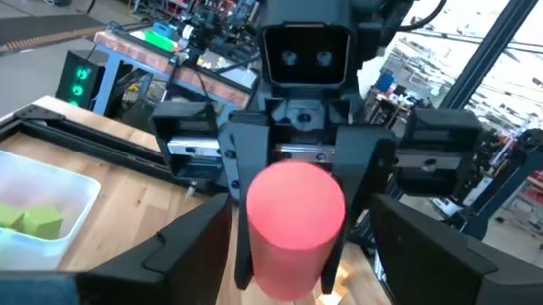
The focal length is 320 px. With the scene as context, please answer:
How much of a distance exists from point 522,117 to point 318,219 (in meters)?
4.190

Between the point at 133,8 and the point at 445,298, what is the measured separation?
601.6 cm

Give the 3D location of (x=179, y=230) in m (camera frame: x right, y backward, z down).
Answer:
(-0.022, -0.076, 0.018)

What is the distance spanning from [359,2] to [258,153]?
0.348 ft

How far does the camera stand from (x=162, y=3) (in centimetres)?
495.8

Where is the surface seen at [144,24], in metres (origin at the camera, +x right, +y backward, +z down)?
(-0.818, -2.087, -0.824)

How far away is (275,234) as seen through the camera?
0.334ft

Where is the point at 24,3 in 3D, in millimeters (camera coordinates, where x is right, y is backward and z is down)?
(-3361, -4429, -2030)

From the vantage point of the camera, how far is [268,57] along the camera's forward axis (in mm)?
185

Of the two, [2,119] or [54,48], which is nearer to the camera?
[2,119]

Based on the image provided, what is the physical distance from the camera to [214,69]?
1.801 metres

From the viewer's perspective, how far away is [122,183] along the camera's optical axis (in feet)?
1.867

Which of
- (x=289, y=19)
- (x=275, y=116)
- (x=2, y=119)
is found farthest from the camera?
(x=2, y=119)

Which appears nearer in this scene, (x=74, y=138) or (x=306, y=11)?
(x=306, y=11)

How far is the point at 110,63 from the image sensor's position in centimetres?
157.5

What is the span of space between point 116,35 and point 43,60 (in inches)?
85.59

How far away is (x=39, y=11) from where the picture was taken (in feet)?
14.480

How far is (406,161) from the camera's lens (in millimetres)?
205

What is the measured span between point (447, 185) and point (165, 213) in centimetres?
46.1

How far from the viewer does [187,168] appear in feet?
0.789

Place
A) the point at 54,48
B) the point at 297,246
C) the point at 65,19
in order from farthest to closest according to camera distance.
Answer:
the point at 65,19, the point at 54,48, the point at 297,246

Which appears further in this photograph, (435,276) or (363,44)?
(363,44)

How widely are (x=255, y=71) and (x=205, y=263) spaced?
6.936 feet
